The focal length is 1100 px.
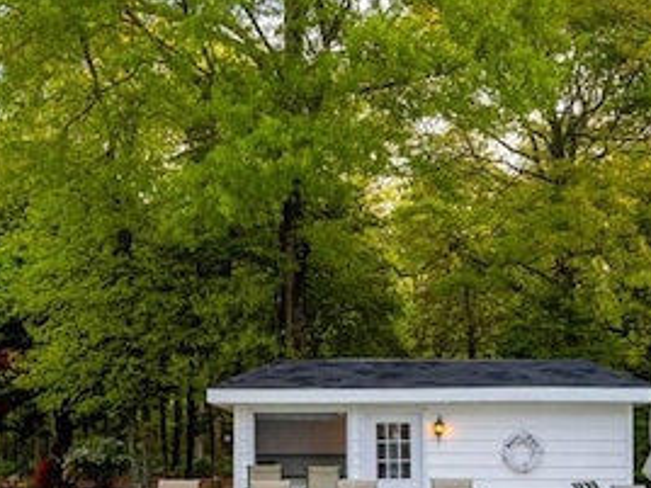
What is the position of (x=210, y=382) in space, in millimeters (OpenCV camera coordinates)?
(-2046, 2482, 19754)

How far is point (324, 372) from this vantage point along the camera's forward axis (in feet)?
54.0

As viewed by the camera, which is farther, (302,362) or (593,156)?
(593,156)

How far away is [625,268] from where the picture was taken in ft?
61.8

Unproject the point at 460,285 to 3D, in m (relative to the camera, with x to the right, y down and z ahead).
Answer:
(2.58, 0.79, 20.89)

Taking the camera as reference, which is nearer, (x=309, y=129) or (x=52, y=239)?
(x=309, y=129)

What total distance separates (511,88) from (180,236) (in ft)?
19.2

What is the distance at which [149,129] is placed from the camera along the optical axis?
778 inches

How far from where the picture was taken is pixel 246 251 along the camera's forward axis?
20665 millimetres

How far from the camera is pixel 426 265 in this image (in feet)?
69.6

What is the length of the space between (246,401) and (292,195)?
209 inches

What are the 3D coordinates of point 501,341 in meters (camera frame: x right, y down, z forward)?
(3.53, 1.94, 21.79)

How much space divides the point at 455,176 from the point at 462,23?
12.2ft

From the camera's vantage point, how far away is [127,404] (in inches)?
784

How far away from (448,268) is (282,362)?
5.28m

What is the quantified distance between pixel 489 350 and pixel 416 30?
9596mm

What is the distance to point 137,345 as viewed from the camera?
65.5 ft

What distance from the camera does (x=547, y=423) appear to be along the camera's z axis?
50.4ft

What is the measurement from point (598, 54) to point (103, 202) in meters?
9.56

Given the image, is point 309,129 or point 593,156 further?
point 593,156

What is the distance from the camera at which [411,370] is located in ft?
54.1
